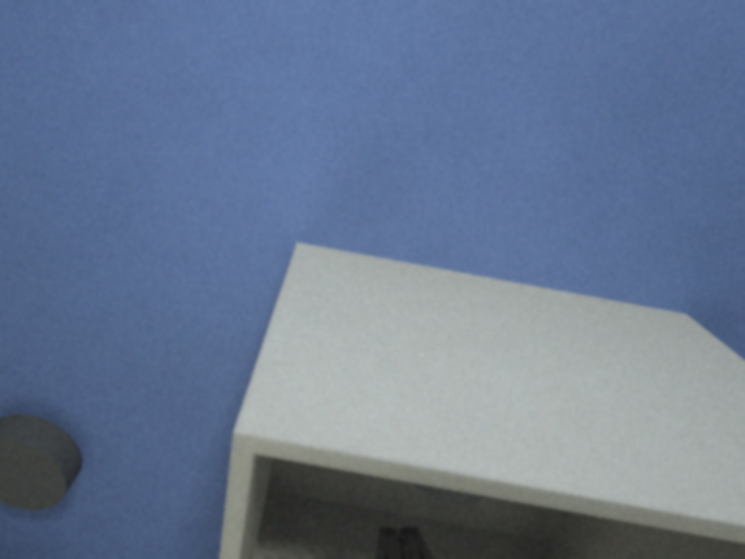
**Question:** Which side would I find the cap on relative to my fingers, left or right?
(1) left (2) right
**Answer:** 1

**Question:** Side offset from my fingertips to the bin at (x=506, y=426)?
**Answer:** Right 0.7 in.

**Question:** Say the move that gets the fingers lined up with pixel (x=214, y=334).
(1) left 2.4 in and up 0.5 in (2) right 2.4 in and up 0.5 in
**Answer:** 1

**Question:** fingertips to pixel (x=190, y=163), full move in tool frame pls
(1) left 2.4 in, up 3.0 in and forward 2.9 in (2) left 2.4 in, down 3.0 in and forward 2.9 in (3) right 2.4 in, down 3.0 in and forward 2.9 in (4) right 2.4 in, up 3.0 in and forward 2.9 in
**Answer:** 1

**Question:** Robot, how far forward along the gripper's axis is the cap from your fingertips?
(1) 1.4 in (2) 2.7 in (3) 5.1 in
**Answer:** 2

**Question:** Question for the scene: gripper goes 7.2 in ahead in its facing direction — is pixel (x=214, y=334) still beyond it?
(1) Yes (2) No
**Answer:** 2

**Question:** Given the gripper's current pointing direction, how far ahead of the fingertips is pixel (x=517, y=503)?
(1) 10.5 in (2) 21.3 in (3) 5.1 in (4) 2.5 in
**Answer:** 4

**Question:** Tell me the sideways distance I'd have to cover to line up with pixel (x=517, y=503).
(1) right 2.6 in (2) left 2.6 in
**Answer:** 1

